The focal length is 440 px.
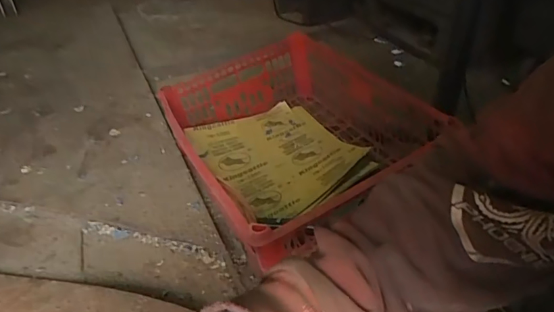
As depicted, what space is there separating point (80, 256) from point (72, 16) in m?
0.958

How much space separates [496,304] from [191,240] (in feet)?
1.441

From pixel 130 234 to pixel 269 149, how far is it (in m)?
0.287

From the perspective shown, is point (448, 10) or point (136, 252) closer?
point (136, 252)

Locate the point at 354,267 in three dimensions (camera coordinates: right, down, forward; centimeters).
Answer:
(5.0, 7.3, 28.9)

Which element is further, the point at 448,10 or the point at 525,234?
the point at 448,10

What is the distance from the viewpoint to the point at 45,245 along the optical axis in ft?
2.097

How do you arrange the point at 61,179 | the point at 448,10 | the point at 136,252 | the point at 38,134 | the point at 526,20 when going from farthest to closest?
the point at 448,10 → the point at 526,20 → the point at 38,134 → the point at 61,179 → the point at 136,252

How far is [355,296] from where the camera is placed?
281mm

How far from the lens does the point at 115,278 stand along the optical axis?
24.16 inches

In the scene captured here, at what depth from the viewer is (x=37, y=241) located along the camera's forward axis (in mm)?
647

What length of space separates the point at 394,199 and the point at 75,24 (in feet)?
4.204

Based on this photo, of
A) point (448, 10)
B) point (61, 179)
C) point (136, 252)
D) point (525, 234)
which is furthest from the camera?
point (448, 10)

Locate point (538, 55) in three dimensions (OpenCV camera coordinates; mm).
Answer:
(669, -258, 1134)

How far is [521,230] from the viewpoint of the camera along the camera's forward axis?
0.300 meters

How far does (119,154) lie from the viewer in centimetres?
81.0

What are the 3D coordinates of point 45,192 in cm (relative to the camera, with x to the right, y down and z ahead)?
(-37.6, 6.0, 72.2)

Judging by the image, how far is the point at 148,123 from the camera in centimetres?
91.2

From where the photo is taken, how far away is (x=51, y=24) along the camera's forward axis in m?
1.255

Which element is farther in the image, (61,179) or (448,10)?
(448,10)

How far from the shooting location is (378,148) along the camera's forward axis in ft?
2.529

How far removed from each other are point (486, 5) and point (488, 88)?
268 mm

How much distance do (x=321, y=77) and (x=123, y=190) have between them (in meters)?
0.417
